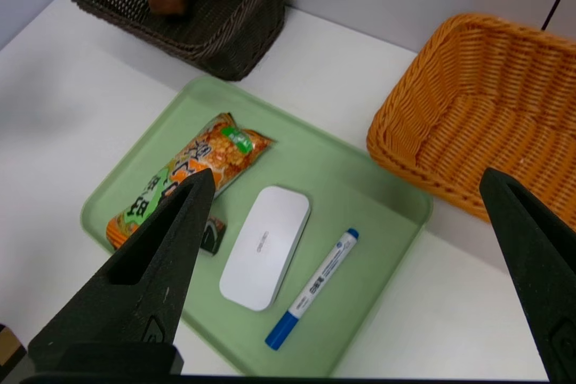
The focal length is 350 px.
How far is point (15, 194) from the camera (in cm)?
49.7
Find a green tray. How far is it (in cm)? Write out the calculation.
Position in the image: (364, 199)
Opposite edges: (185, 321), (315, 128)
Size in pixels = √((315 − 185)² + (321 − 128)²) = 233 px
Physical size ≈ 27.0 cm
Depth = focal length × physical size / size in pixels = 350 × 27.0 / 233 = 40.6 cm
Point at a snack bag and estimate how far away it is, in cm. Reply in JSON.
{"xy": [226, 147], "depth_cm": 39.3}
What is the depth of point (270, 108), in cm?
45.5
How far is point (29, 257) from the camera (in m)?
0.452
